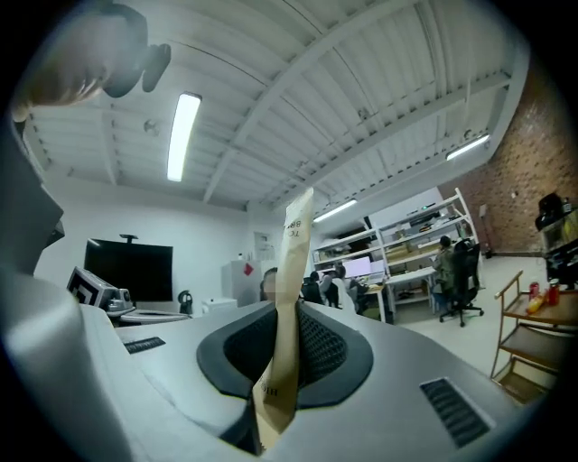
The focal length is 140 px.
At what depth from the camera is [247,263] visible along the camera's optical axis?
277.1cm

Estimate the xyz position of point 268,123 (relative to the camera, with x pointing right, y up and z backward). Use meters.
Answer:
(-0.248, 1.863, -1.868)

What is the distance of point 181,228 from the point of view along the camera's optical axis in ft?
8.96

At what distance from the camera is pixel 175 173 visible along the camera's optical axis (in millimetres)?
1787

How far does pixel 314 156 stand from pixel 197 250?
338.1cm

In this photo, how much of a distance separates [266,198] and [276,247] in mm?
1570

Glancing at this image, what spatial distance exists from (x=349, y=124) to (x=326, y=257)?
14.986ft

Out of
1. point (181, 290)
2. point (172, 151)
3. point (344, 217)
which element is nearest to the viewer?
point (172, 151)

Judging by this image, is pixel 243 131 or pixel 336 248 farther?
pixel 336 248

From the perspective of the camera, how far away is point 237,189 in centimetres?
349.7

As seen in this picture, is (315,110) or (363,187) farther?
(363,187)

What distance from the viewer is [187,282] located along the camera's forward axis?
96.78 inches

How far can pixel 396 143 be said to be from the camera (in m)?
2.28

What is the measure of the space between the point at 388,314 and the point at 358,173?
3.74 metres

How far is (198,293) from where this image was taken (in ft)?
8.30

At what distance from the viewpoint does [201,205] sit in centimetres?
323.9

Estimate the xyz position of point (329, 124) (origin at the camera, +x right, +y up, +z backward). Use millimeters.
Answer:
(811, 1988, -1980)
